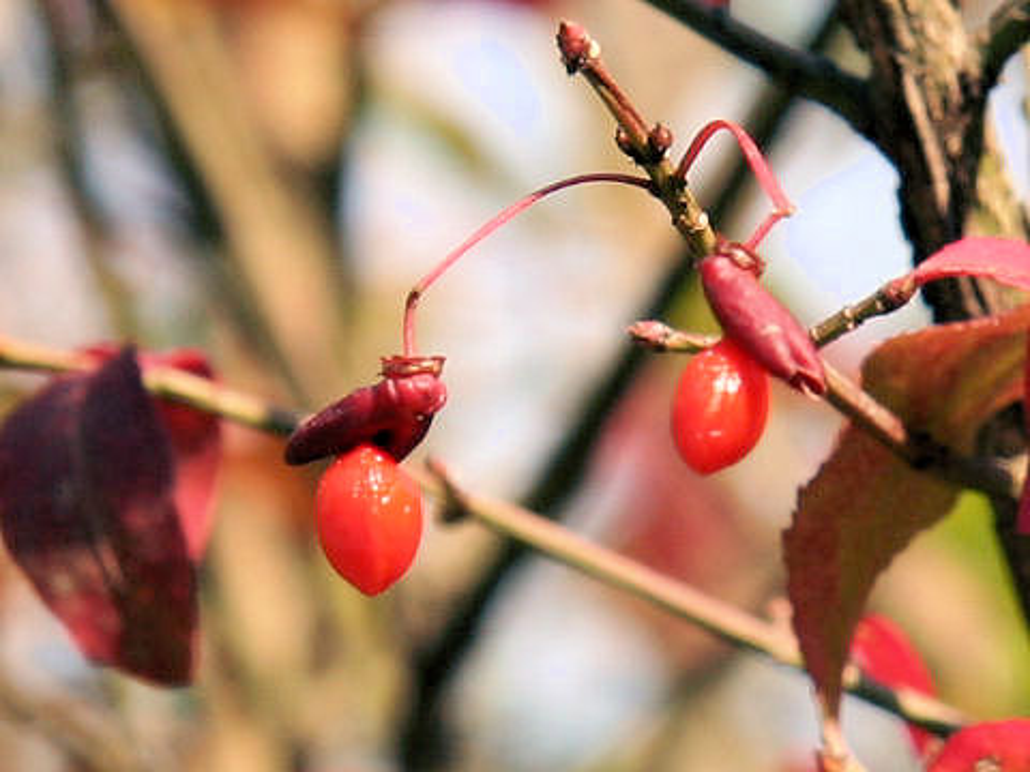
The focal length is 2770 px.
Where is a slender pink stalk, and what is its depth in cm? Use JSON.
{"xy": [490, 230], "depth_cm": 13.8}
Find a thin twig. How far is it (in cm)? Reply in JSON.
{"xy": [670, 597], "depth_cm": 16.2}
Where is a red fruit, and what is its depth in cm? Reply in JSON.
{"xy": [368, 517], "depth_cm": 13.2}
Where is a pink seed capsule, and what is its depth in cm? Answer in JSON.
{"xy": [376, 412], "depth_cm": 13.1}
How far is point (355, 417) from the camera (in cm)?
13.1
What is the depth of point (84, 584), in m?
0.16
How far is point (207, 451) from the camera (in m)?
0.17
